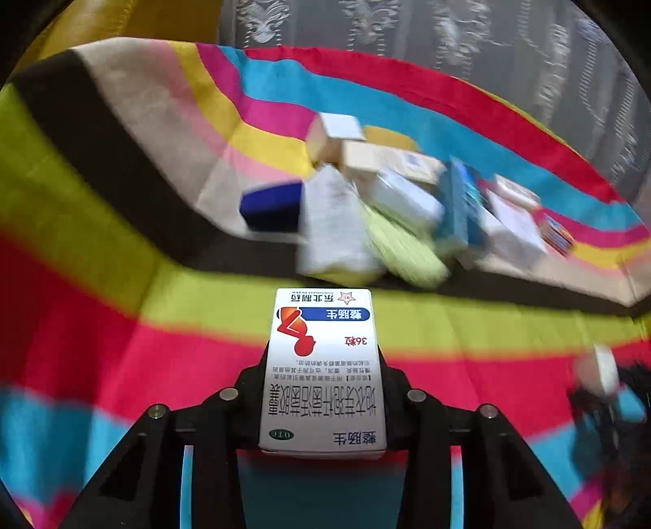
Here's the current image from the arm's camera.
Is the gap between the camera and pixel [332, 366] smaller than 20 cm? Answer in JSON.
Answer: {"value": true}
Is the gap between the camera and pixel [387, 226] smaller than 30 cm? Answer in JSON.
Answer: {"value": true}
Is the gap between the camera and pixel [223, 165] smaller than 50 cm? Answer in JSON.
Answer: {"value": true}
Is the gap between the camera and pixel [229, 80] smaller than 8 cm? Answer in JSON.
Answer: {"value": false}
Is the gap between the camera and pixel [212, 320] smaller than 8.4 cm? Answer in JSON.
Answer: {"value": false}
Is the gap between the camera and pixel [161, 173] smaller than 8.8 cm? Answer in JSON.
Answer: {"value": false}
